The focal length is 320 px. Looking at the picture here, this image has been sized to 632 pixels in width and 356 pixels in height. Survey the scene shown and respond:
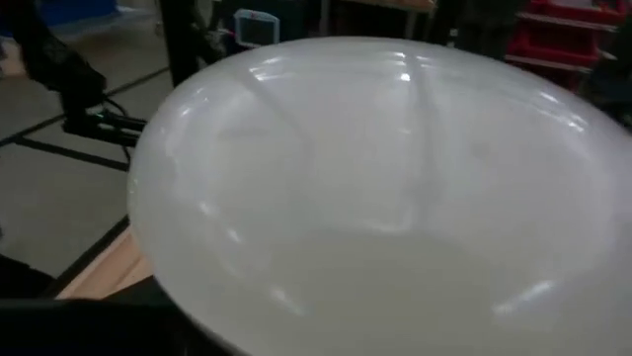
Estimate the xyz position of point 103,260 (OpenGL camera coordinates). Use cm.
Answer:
(-27.5, -10.5, -40.3)

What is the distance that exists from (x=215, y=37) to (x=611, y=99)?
11.563 ft

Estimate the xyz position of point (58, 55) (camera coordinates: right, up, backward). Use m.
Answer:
(-0.457, 0.216, -0.555)

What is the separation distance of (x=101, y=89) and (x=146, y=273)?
0.42 m

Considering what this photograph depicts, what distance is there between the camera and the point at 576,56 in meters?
2.60

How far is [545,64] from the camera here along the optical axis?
268.3 cm

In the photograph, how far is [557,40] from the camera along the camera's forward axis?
2.63 meters

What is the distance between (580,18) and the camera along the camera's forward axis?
248.0 centimetres

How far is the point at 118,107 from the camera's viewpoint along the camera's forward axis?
685 mm

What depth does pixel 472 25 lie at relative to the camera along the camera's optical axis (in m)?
0.25

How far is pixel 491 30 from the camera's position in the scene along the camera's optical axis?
25.0 centimetres

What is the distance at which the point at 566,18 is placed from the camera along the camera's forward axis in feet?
8.24

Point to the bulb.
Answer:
(374, 189)
